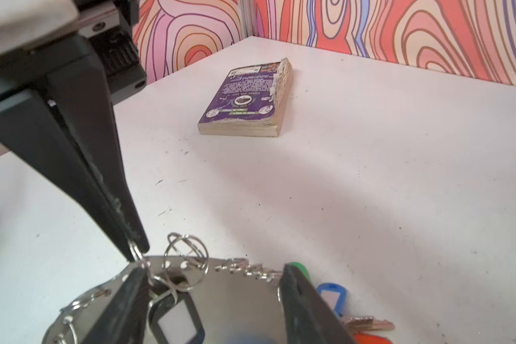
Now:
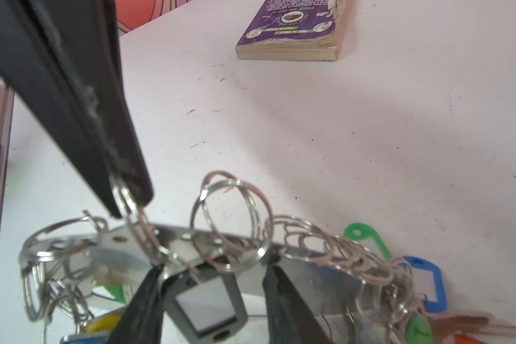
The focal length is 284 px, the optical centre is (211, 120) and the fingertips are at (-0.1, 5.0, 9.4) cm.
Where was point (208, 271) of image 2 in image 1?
[175, 296]
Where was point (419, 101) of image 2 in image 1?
[337, 170]
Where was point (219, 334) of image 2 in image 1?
out of view
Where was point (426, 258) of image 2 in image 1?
[338, 283]
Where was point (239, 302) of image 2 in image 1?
[198, 322]
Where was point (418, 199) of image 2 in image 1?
[335, 246]
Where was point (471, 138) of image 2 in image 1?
[372, 199]
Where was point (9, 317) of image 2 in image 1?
out of view
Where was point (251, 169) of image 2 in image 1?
[210, 232]
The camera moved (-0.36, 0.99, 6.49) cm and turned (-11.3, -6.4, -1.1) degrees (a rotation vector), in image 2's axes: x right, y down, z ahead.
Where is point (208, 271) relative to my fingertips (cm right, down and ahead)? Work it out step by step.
Match in image 1: (175, 296)
Lens distortion: small, but non-square pixels can throw off triangulation
Estimated depth ≈ 8.0 cm
Right of the camera ≈ -0.1 cm
Down from the camera ≈ 4.0 cm
From the fingertips = (right, down, depth) - fingertips = (-0.1, 4.0, 8.0) - (-0.1, 5.0, 9.4) = (0.0, -1.0, -1.4) cm
Is that point where the fingertips would close? maybe
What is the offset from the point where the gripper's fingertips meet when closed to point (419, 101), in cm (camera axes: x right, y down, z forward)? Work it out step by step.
Match in image 1: (337, 170)
Lens distortion: small
With the camera's turn undone = (337, 170) rotated by (11.3, 6.4, 1.1) degrees = (374, 117)
Parallax in x = 374 - 419 = -45 px
Pixels from centre = 374 - 211 = 163 px
Depth = (focal length * move right - pixels from centre * move ahead) / parallax = (284 * (-0.36) - 163 * 6.49) / (-45) = (-102.24 - 1057.87) / (-45) = -1160.11 / (-45) = 25.8 cm
Right of the camera ≈ 19.0 cm
Down from the camera ≈ -1.6 cm
From the fingertips = (right, down, depth) - fingertips = (19.0, -1.6, 25.8) - (-0.1, 5.0, 9.4) = (19.1, -6.6, 16.4) cm
Is that point where the fingertips would close? no
